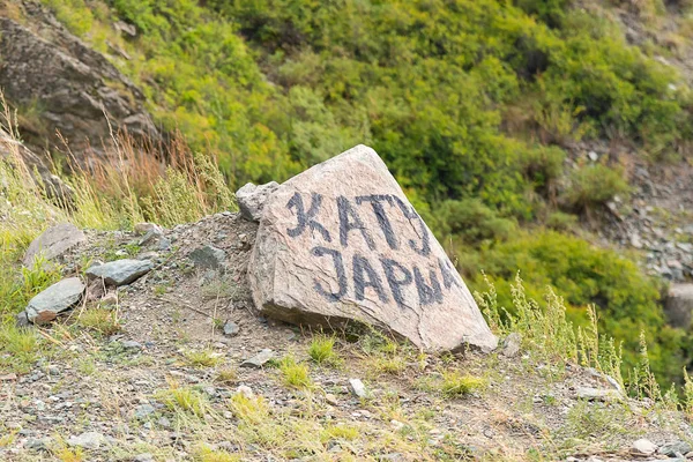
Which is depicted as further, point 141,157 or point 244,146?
point 244,146

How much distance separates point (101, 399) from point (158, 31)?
576 inches

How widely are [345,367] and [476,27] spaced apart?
18.8m

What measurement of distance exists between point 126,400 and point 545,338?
282 cm

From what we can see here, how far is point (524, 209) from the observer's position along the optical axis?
2341cm

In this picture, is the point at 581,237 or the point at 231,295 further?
the point at 581,237

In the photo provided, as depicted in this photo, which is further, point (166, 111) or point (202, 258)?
point (166, 111)

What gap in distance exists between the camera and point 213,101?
2059 cm

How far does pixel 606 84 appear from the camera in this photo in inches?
1053

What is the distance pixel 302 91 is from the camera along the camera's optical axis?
74.5 ft

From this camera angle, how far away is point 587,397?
27.4ft

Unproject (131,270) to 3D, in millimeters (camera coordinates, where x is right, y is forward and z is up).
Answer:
(-1167, 9953, -216)

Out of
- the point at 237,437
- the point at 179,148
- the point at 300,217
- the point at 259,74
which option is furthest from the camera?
the point at 259,74

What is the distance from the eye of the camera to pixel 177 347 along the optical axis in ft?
29.3

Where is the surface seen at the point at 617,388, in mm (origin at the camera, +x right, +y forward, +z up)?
(1373, 9312, -799)

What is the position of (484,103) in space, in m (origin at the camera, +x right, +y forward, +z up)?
(1.91, 25.42, 1.77)

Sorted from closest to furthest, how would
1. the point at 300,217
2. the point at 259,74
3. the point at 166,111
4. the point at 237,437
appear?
1. the point at 237,437
2. the point at 300,217
3. the point at 166,111
4. the point at 259,74

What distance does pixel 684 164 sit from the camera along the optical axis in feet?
88.3

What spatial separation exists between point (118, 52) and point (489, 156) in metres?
5.52

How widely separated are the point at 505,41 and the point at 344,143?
678 centimetres

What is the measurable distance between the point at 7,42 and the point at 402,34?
9.66 metres

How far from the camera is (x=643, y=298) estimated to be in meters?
20.2

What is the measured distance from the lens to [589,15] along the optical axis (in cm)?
2923
